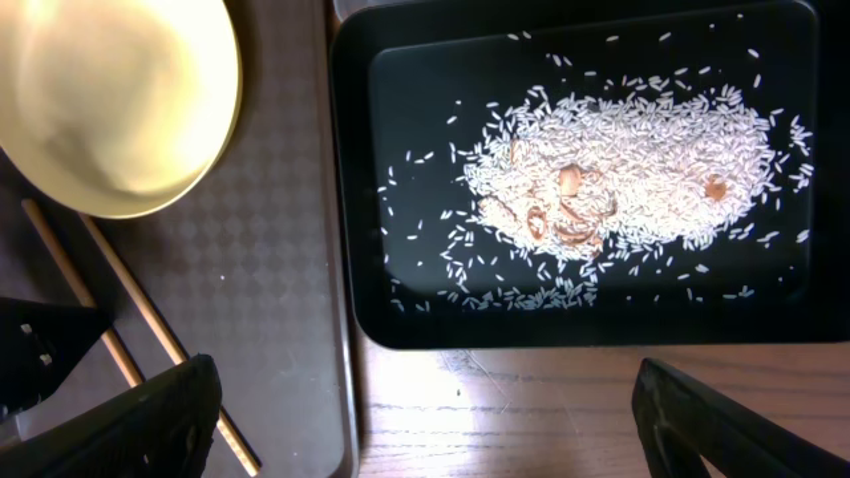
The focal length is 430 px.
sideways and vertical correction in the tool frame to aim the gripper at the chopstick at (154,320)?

19.5 cm left, 11.3 cm down

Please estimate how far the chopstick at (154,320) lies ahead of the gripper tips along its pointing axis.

~18.4 cm

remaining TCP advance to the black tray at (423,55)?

~21.0 cm

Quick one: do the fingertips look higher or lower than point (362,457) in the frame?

higher

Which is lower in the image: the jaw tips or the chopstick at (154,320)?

the jaw tips

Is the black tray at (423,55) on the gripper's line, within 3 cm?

no

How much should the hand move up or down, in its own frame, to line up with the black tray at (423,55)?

6.3 cm up

